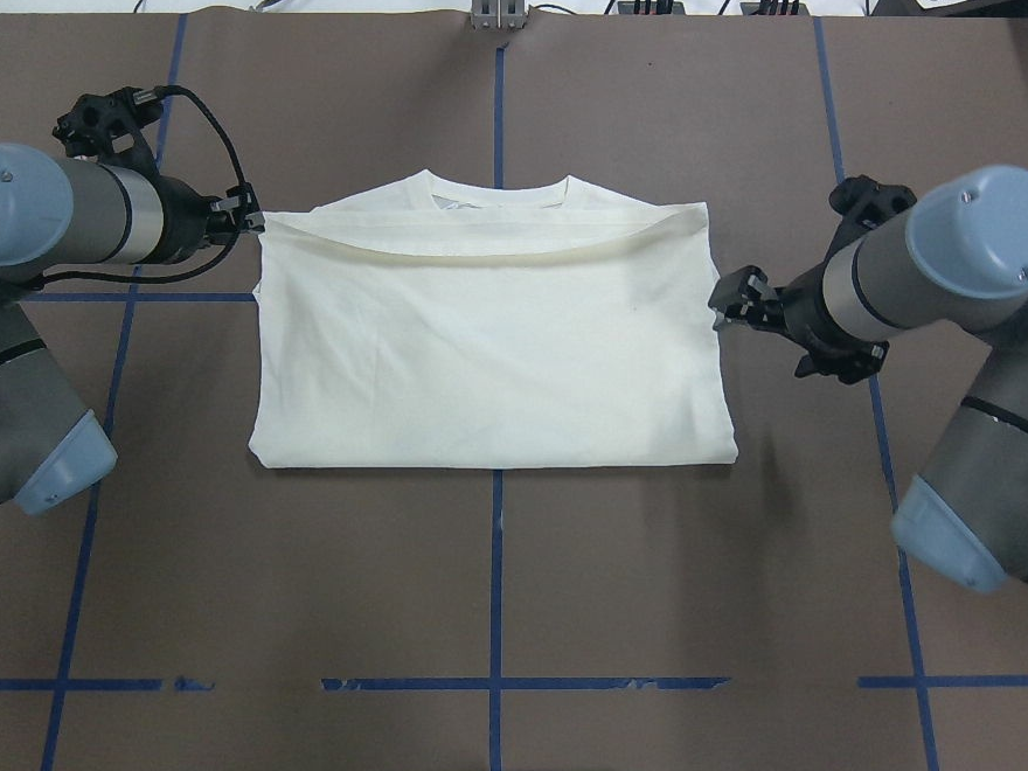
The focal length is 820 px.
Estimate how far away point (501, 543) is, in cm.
80.1
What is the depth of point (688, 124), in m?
0.984
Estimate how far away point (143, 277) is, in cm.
89.8
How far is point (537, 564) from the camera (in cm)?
79.5
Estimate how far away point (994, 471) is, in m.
0.517
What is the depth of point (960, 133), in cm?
98.3
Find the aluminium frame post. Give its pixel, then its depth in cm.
(498, 2), 99.1 cm
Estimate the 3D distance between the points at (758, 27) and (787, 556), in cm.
67.3
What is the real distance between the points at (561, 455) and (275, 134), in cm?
52.3
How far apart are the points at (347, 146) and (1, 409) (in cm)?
53.3
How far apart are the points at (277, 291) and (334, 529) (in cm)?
26.7
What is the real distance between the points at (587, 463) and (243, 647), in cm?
37.2
